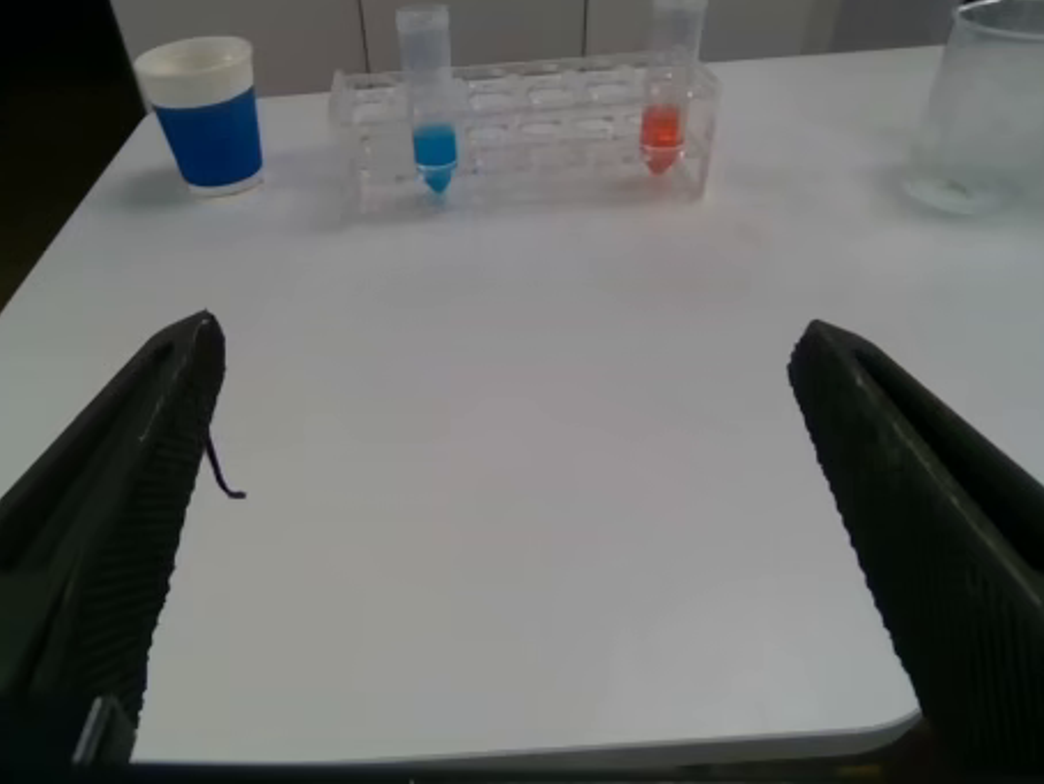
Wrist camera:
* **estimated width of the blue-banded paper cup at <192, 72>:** 0.06 m
